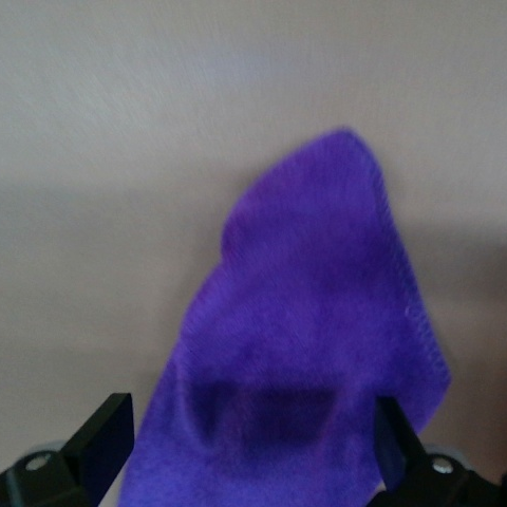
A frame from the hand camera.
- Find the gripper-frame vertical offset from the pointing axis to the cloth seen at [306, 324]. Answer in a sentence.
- The up/down offset of the cloth seen at [306, 324] from the tool axis, in the gripper frame, is 31 mm up.
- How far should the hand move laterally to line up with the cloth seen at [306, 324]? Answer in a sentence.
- Seen from the wrist camera, the cloth seen at [306, 324] is offset from the fingertips by 20 mm to the right.
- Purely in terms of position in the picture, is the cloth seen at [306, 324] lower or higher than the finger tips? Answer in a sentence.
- In the picture, the cloth seen at [306, 324] appears higher than the finger tips.
